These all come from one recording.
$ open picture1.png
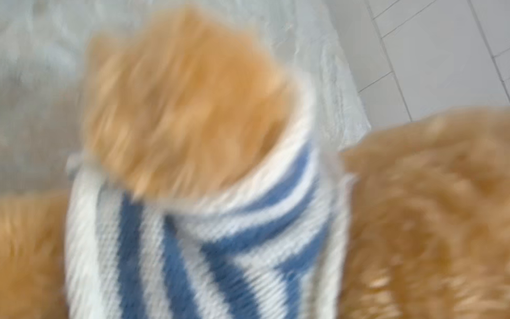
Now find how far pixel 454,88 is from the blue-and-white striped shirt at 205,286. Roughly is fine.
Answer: 69 cm
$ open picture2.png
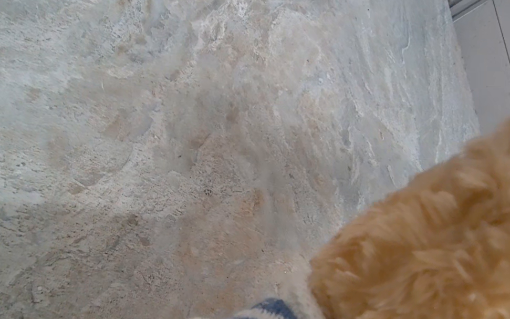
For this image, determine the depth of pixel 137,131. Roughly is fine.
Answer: 21 cm
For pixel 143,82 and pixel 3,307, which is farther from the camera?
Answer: Pixel 143,82
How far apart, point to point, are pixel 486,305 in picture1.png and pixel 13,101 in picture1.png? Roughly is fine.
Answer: 24 cm
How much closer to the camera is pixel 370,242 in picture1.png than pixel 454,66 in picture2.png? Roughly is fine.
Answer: 58 cm
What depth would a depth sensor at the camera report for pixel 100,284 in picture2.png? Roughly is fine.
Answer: 16 cm
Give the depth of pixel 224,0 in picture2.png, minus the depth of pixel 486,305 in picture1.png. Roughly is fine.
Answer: 21 cm
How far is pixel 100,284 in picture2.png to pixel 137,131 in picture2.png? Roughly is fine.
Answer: 9 cm
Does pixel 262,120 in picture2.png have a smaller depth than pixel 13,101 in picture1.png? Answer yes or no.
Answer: No
